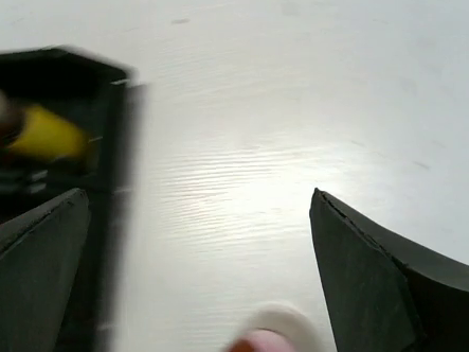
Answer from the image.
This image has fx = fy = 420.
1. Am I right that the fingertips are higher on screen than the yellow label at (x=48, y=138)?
nope
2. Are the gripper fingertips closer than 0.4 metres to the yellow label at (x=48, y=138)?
yep
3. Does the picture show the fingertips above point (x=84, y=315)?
yep
